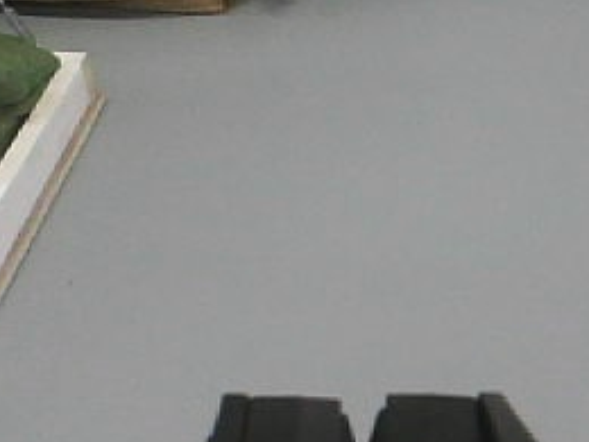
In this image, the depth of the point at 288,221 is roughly 1.60m.
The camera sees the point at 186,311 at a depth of 1.47m.
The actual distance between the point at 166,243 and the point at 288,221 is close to 0.17m.
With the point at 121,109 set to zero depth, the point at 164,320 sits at -0.41m.
